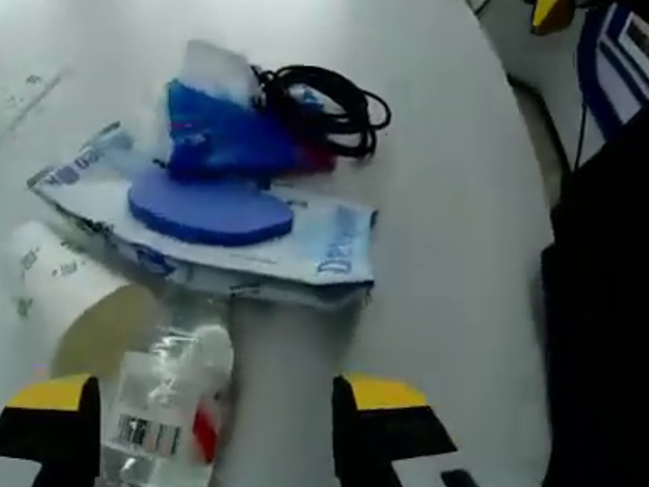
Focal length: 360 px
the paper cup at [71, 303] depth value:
5.8 inches.
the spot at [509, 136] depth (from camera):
14.2 inches.
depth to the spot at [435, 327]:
9.6 inches.
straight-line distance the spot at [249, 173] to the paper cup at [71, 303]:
6.0 inches.
